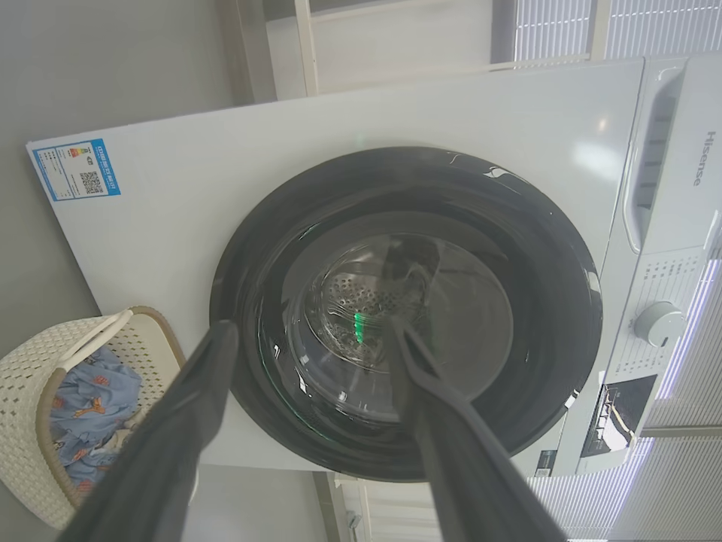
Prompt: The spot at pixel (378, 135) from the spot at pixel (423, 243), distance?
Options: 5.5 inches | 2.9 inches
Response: 5.5 inches

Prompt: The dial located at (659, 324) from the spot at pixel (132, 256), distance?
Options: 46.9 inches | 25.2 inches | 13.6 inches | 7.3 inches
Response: 25.2 inches

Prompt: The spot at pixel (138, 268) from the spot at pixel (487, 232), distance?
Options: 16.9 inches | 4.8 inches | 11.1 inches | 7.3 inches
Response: 16.9 inches

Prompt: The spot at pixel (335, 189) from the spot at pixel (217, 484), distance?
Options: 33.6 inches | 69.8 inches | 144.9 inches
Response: 33.6 inches

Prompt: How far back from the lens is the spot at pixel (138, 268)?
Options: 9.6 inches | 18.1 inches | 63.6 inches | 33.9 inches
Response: 18.1 inches

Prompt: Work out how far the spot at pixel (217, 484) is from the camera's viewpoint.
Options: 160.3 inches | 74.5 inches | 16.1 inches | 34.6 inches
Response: 34.6 inches

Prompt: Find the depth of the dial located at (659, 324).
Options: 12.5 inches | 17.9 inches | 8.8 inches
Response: 17.9 inches

